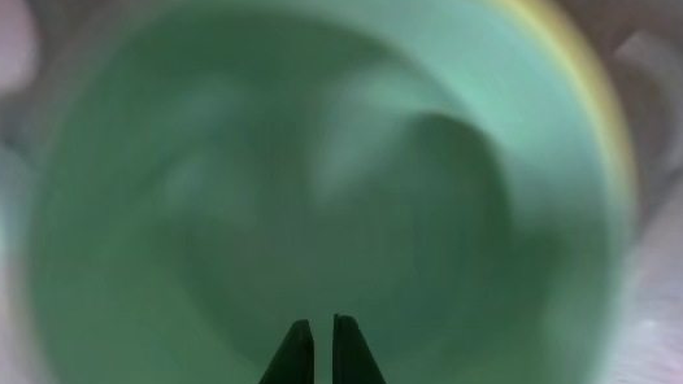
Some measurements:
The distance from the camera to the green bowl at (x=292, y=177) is 154 mm.
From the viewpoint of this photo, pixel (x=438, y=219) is 146 mm away.
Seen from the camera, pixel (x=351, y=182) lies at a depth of 149 mm.
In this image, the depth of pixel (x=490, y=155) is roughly 142 mm.
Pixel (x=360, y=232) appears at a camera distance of 149 mm.
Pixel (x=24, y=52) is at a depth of 187 mm.
